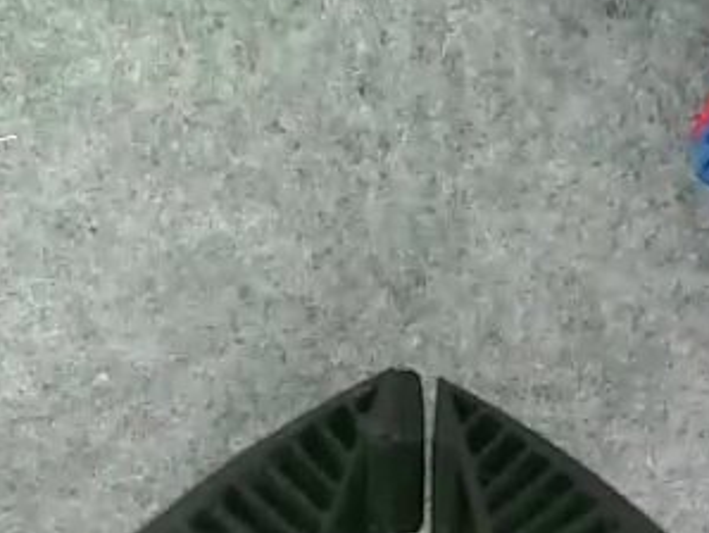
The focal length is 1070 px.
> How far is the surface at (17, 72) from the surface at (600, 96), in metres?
approximately 0.123 metres
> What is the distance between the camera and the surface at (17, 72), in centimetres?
approximately 23.4 centimetres
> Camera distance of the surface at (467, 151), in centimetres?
approximately 23.4 centimetres
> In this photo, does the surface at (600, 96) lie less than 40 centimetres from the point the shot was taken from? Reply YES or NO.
YES
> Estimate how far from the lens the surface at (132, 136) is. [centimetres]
approximately 23.7 centimetres
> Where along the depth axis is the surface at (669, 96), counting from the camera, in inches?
approximately 9.0 inches
